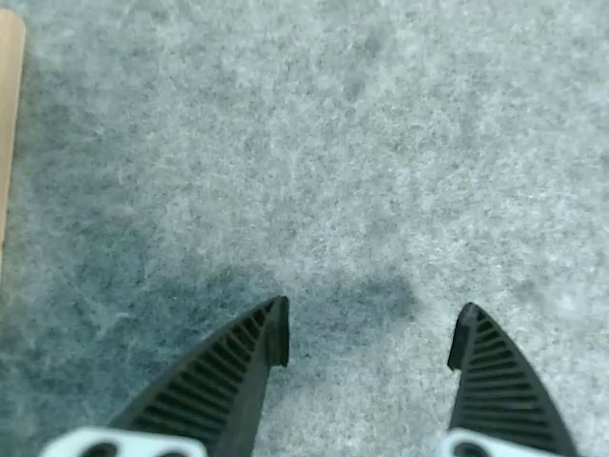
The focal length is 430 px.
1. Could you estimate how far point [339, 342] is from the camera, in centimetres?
14.1 cm
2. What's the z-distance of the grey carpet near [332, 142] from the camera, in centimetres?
15.4 cm
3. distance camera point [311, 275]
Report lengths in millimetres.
145 mm
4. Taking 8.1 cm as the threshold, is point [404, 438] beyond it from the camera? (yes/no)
yes
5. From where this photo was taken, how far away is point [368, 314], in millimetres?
143 mm
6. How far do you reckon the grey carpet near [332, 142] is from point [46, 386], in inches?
4.8 in
